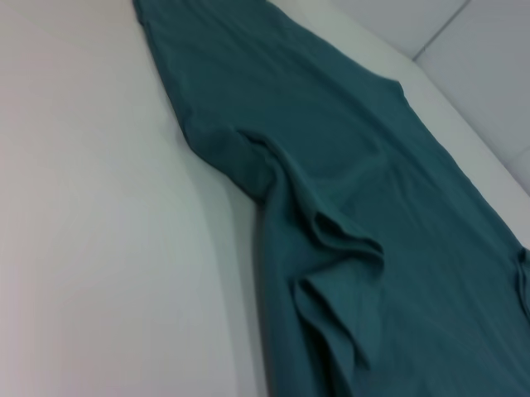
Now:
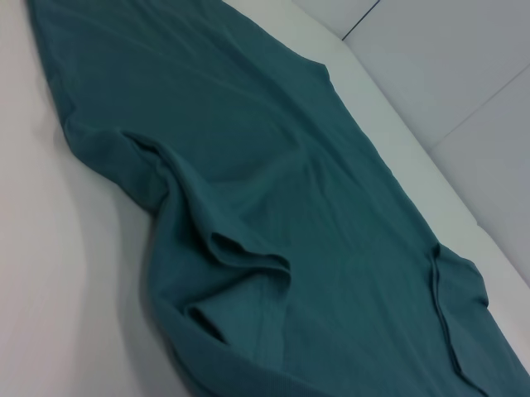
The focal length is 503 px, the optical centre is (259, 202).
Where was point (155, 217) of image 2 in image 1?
[261, 204]
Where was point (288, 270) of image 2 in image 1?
[381, 254]
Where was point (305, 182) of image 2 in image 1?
[387, 185]
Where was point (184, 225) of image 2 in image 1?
[290, 208]
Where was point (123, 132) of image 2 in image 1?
[235, 129]
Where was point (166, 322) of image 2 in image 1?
[282, 287]
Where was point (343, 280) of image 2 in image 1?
[431, 275]
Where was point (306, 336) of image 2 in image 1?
[401, 318]
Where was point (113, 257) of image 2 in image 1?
[231, 234]
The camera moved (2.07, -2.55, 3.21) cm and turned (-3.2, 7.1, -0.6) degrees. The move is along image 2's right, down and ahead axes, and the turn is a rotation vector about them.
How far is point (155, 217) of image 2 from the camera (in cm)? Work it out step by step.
In image 1: (261, 204)
Lens distortion: small
With the camera's turn undone = (261, 204) rotated by (3.2, -7.1, 0.6) degrees = (198, 175)
Parallax in x = 198 - 155 = 43 px
Pixels from centre = 198 - 259 = -61 px
Depth = (focal length * move right - pixels from centre * move ahead) / parallax = (503 * 2.07 - (-61) * 3.21) / 43 = (1041.21 - (-195.81)) / 43 = 1237.02 / 43 = 28.8 cm
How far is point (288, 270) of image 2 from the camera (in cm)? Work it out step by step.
In image 1: (381, 254)
Lens distortion: small
With the camera's turn undone = (381, 254) rotated by (3.2, -7.1, 0.6) degrees = (316, 226)
Parallax in y = 226 - 270 = -44 px
Pixels from centre = 226 - 202 = 24 px
Depth = (focal length * move down - pixels from centre * move ahead) / parallax = (503 * (-2.55) - 24 * 3.21) / (-44) = (-1282.65 - 77.04) / (-44) = -1359.69 / (-44) = 30.9 cm
